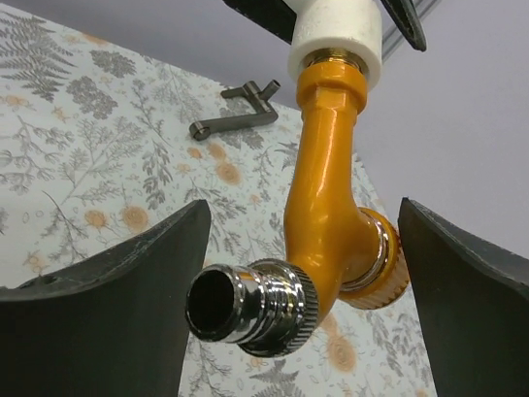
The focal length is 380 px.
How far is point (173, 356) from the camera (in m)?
0.11
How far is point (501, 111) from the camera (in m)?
0.61
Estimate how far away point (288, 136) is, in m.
0.71
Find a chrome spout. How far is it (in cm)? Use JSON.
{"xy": [257, 307], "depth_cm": 8.5}
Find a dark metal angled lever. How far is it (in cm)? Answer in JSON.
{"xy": [266, 115], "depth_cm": 66.6}
